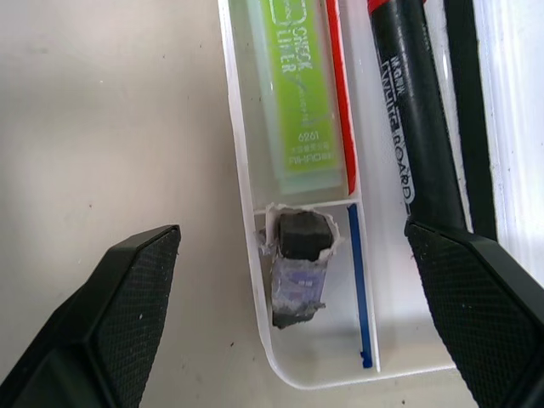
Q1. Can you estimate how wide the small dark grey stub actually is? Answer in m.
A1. For the small dark grey stub, the width is 0.017 metres.

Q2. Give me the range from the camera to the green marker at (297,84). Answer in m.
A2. The green marker at (297,84) lies at roughly 0.111 metres from the camera.

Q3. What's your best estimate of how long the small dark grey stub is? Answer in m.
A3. In real life, the small dark grey stub is about 0.036 metres long.

